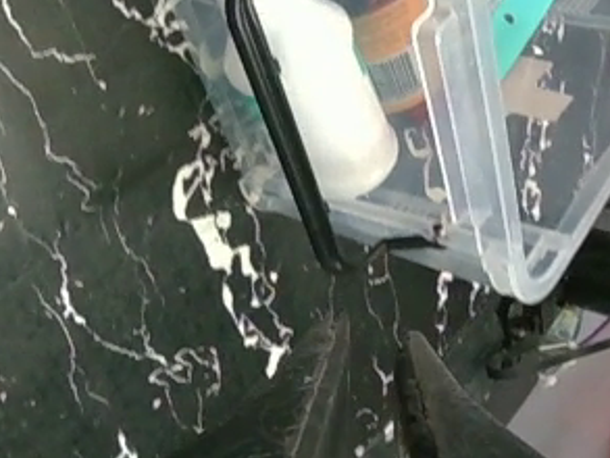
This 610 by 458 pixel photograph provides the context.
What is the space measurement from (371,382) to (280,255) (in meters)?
0.119

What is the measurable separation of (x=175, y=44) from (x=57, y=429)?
135 millimetres

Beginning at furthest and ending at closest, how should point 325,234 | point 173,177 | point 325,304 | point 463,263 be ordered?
point 325,304
point 173,177
point 463,263
point 325,234

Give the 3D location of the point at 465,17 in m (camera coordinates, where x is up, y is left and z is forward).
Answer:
(0.049, -0.037, 0.187)

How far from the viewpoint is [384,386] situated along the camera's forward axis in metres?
0.446

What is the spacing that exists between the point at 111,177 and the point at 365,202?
84 millimetres

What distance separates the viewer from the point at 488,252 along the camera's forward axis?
239 mm

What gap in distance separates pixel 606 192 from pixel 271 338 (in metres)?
0.154

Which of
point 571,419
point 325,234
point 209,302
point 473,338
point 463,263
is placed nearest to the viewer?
point 325,234

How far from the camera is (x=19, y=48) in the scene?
0.237m

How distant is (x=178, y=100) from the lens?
0.286 metres

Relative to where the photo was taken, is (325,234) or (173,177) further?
(173,177)

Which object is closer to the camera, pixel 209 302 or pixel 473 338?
pixel 209 302

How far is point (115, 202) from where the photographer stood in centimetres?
27.7

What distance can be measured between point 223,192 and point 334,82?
63 millimetres

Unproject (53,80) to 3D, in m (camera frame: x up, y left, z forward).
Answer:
(0.044, 0.074, 0.248)

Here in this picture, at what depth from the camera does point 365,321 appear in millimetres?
415

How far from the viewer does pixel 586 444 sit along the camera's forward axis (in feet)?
2.599

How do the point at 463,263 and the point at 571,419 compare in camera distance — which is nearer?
the point at 463,263

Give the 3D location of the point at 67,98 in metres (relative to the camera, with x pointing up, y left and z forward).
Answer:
(0.039, 0.071, 0.253)

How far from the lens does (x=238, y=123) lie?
30.5 cm

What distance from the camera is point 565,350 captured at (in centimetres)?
63.5

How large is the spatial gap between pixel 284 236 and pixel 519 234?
13.3 cm
